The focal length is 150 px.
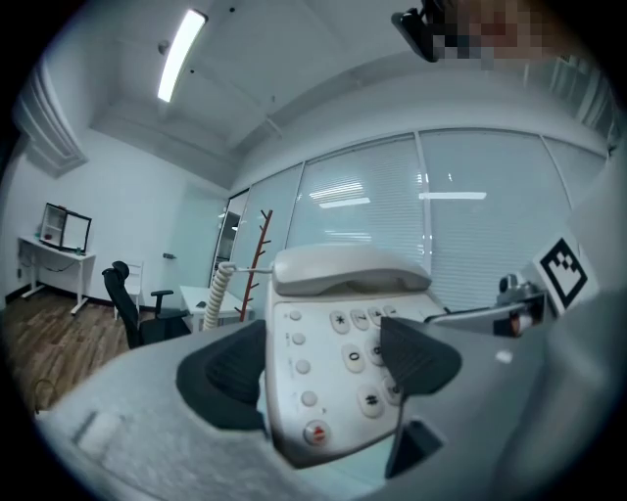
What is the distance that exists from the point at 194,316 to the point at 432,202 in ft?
6.342

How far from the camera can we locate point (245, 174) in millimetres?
2426

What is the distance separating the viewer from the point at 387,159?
0.972 m

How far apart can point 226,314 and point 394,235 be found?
1.548 metres

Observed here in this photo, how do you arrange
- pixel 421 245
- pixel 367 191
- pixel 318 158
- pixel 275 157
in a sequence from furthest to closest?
1. pixel 275 157
2. pixel 318 158
3. pixel 367 191
4. pixel 421 245

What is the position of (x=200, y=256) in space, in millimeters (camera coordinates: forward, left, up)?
(2358, 2192, -138)

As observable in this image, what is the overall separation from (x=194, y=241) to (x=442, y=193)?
3.408 m

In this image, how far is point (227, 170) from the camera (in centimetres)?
264.9

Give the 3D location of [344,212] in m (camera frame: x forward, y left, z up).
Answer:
(1.092, -0.208, 0.280)

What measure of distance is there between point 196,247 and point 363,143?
3.032 metres

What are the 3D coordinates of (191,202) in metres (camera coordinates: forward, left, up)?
(2.167, 2.304, 0.876)

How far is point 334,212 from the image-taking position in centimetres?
114.1

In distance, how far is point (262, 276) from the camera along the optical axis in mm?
1465

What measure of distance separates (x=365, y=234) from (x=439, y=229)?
1.496 feet

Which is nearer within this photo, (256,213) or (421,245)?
(421,245)

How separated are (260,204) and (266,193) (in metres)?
0.171

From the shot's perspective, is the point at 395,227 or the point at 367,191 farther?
the point at 367,191

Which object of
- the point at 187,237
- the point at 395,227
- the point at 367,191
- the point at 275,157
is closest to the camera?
the point at 395,227

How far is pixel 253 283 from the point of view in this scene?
1.531 m

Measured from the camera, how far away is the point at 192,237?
223.1cm

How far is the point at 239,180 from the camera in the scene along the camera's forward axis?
2.528 meters

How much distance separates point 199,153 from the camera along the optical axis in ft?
6.968

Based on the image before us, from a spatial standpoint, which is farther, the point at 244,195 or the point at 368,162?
the point at 244,195
